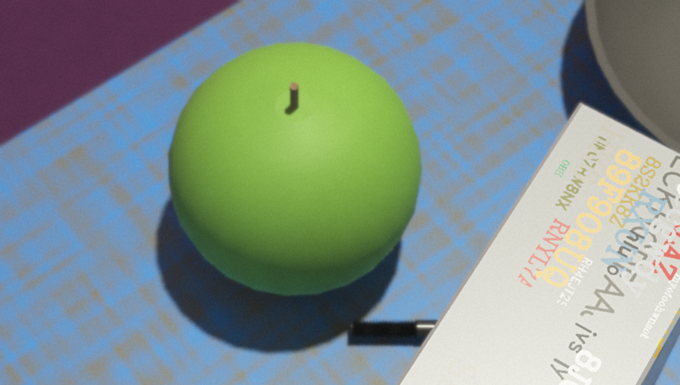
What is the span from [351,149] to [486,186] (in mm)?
83

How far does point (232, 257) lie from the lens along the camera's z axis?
45.2cm

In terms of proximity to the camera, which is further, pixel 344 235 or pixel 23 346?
pixel 23 346

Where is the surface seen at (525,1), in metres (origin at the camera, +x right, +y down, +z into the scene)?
(0.064, -0.066, 0.548)

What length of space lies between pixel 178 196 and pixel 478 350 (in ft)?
0.616

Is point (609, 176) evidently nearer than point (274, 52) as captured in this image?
Yes

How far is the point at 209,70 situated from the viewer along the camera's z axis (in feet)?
1.745

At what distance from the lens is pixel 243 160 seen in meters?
0.440

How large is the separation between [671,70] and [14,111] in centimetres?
49.1

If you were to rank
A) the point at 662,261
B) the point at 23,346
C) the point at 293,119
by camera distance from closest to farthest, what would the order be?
the point at 662,261, the point at 293,119, the point at 23,346

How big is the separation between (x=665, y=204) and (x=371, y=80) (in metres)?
0.168

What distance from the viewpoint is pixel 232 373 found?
47.8 centimetres

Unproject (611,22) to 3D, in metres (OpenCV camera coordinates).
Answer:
(0.089, -0.055, 0.520)

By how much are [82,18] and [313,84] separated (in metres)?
0.475

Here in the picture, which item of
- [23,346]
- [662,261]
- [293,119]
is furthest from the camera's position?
[23,346]

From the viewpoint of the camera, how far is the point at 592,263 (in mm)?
296

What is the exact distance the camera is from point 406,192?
456 mm

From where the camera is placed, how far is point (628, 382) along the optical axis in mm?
285

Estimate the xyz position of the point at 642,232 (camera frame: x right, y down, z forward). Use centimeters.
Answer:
(5.7, 0.7, 30.0)

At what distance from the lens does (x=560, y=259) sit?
29.7 cm

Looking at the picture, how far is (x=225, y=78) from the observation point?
455mm

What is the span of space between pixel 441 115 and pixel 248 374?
4.35 inches
